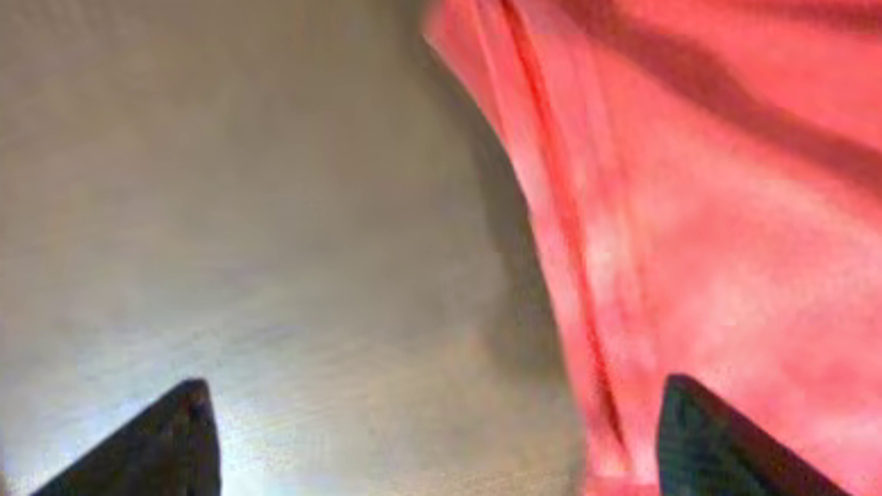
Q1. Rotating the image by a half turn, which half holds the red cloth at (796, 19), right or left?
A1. left

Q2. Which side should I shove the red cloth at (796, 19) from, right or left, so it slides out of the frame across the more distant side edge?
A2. right

